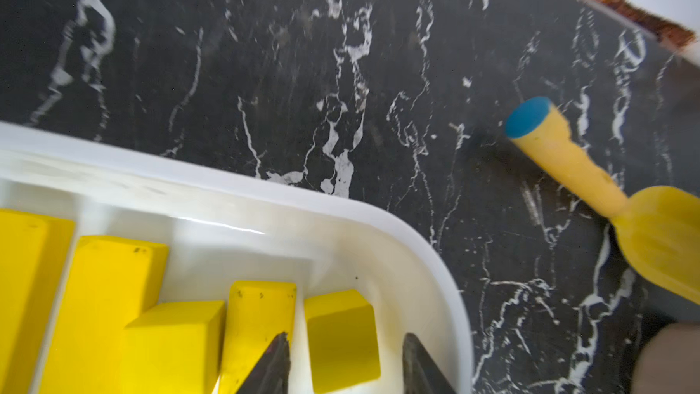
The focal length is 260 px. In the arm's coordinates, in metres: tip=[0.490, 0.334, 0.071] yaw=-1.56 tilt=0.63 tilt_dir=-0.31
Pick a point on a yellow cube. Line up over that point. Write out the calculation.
Yellow cube: at (339, 342)
Spot straight below the gripper: (341, 333)
Gap right in the image ~ -0.001 m
Gap up in the image ~ -0.003 m
Image right, in the arm's axes = (cos(yaw), sin(yaw)) = (cos(-1.56), sin(-1.56)) = (0.011, -1.000)
Image up, in the arm's axes = (-sin(yaw), cos(yaw)) = (1.000, 0.011)
Move = gap right * image right + gap up * image up = -0.001 * (0.011, -1.000) + (-0.003) * (1.000, 0.011) = (-0.003, 0.001) m
New position = tip + move = (0.490, 0.334) + (-0.003, 0.001) = (0.487, 0.335) m
Distance to move = sqrt((-0.003)**2 + 0.001**2) = 0.003 m
Already lined up (within 0.02 m)? 0.003 < 0.02, so yes
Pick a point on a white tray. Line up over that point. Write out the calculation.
White tray: at (421, 245)
Spot straight below the gripper: (341, 333)
Gap right in the image ~ 0.020 m
Gap up in the image ~ 0.035 m
Image right, in the arm's axes = (cos(yaw), sin(yaw)) = (cos(-1.56), sin(-1.56)) = (0.011, -1.000)
Image up, in the arm's axes = (-sin(yaw), cos(yaw)) = (1.000, 0.011)
Move = gap right * image right + gap up * image up = 0.020 * (0.011, -1.000) + 0.035 * (1.000, 0.011) = (0.035, -0.020) m
New position = tip + move = (0.490, 0.334) + (0.035, -0.020) = (0.525, 0.314) m
Distance to move = sqrt(0.035**2 + (-0.020)**2) = 0.040 m
Already lined up (within 0.02 m)? 0.040 >= 0.02, so no
